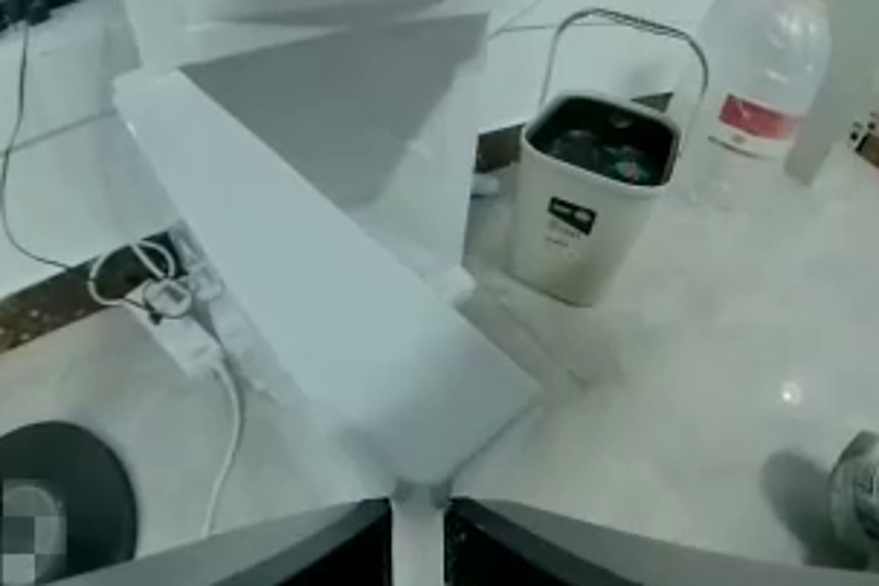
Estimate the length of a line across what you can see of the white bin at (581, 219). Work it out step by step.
Real size ≈ 16.4 cm
Edges: (521, 168), (644, 221)
Size in pixels = √((644 − 521)² + (221 − 168)²) = 134 px
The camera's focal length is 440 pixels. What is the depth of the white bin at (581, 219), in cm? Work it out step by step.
Depth = focal length × real size ÷ size in pixels = 440 × 16.4 ÷ 134 = 53.9 cm
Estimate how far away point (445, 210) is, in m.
0.525
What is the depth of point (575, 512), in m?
0.429
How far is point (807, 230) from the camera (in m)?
0.779
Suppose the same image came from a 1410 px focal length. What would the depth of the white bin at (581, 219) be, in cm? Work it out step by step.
Depth = focal length × real size ÷ size in pixels = 1410 × 16.4 ÷ 134 = 172.6 cm
